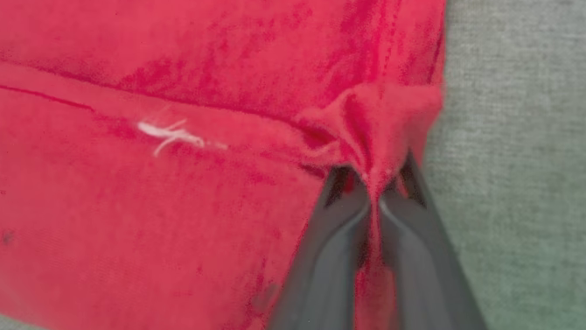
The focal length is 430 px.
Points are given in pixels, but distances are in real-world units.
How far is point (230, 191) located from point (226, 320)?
1.4 in
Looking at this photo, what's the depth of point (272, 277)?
4.7 in
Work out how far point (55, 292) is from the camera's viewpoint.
5.6 in
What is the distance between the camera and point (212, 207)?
5.0 in
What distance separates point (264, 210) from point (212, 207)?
0.6 in
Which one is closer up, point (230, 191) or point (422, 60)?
point (422, 60)
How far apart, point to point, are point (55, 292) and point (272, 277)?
2.7 in
